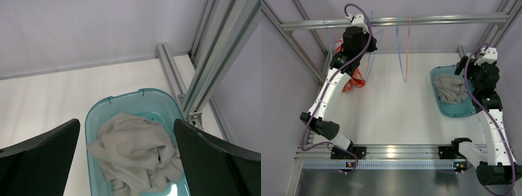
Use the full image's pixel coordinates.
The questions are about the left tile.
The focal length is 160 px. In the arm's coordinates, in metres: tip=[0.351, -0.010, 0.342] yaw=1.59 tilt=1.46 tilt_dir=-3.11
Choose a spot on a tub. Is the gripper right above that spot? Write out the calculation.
Tub: at (90, 122)
Where the gripper would land: (136, 168)
Gap right in the image ≈ -0.121 m
Gap up in the image ≈ 0.117 m
Image right, in the arm's axes = (cos(yaw), sin(yaw)) = (cos(1.59), sin(1.59)) = (-0.019, 1.000)
Image up, in the arm's axes = (-sin(yaw), cos(yaw)) = (-1.000, -0.019)
Move = gap right × image right + gap up × image up = -0.121 × (-0.019, 1.000) + 0.117 × (-1.000, -0.019) = (-0.115, -0.123) m
Target = tip + move = (0.351, -0.010) + (-0.115, -0.123) = (0.236, -0.133) m
Length of the move = √((-0.115)² + (-0.123)²) = 0.168 m
Lined up (within 0.02 m)? 0.168 ≥ 0.02, so no
